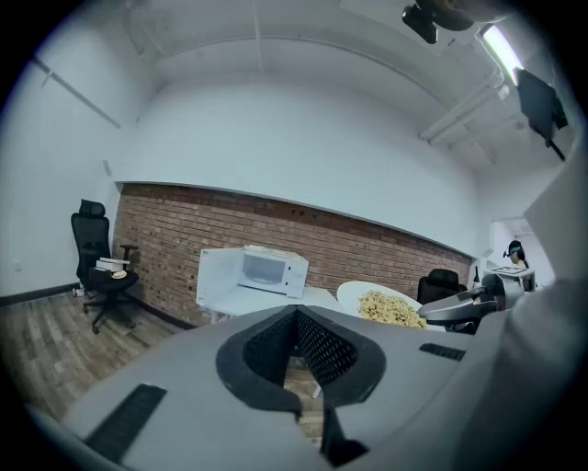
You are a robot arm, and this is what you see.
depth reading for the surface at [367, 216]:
1112 mm.
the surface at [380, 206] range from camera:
1123 mm.
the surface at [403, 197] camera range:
1143 mm.
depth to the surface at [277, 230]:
1189 mm.
